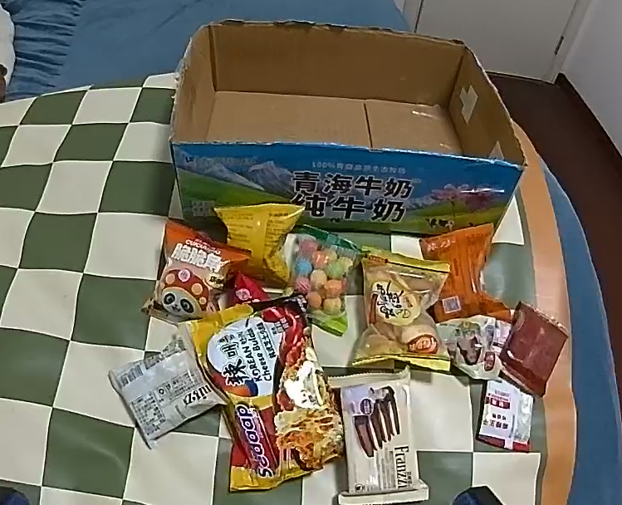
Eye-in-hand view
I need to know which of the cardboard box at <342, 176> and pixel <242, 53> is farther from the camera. Pixel <242, 53>
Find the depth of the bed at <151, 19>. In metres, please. Approximately 1.472 metres
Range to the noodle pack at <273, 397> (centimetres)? Approximately 42.3 centimetres
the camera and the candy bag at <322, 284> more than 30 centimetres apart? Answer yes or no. Yes
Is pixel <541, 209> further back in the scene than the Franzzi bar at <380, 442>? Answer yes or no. Yes
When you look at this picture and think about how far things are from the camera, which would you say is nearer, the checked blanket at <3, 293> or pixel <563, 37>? The checked blanket at <3, 293>
